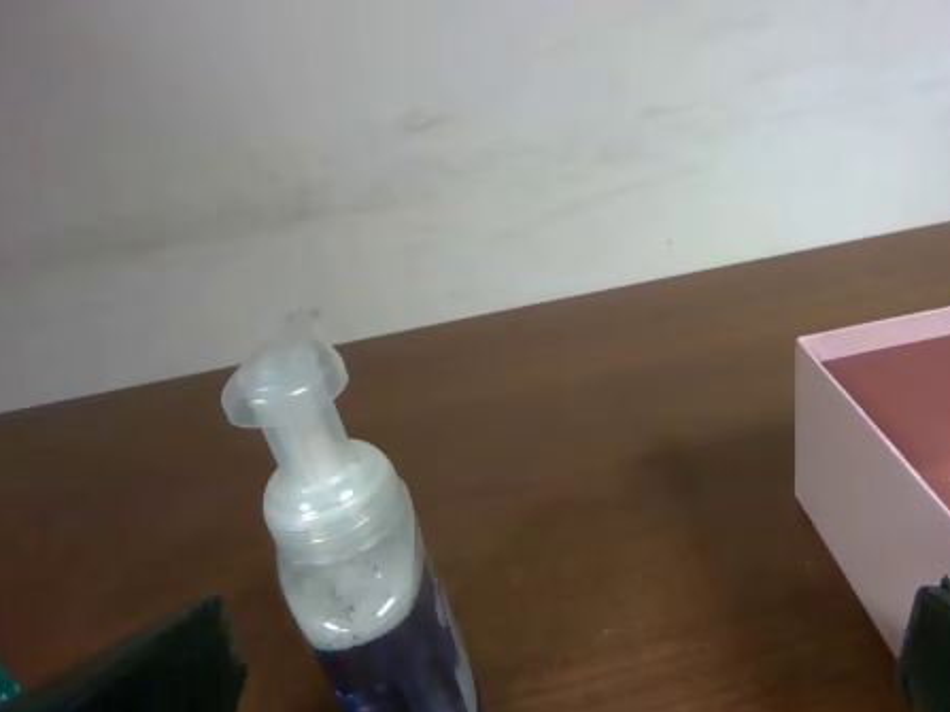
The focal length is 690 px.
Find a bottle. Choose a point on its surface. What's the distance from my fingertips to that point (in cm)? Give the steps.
Where the fingertips would meet: at (569, 628), depth ≈ 9.5 cm
Bottle: at (364, 594), depth ≈ 20.3 cm
Ahead = object depth - fingertip depth = 20.3 - 9.5 = 10.8 cm
Right of the fingertips ≈ -6.1 cm
Down from the fingertips ≈ 2.8 cm
Straight-line distance = √(ahead² + right² + down²) = √(10.8² + (-6.1)² + 2.8²) = 12.7 cm
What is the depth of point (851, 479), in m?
0.275
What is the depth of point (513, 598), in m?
0.331
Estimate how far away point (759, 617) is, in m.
0.298
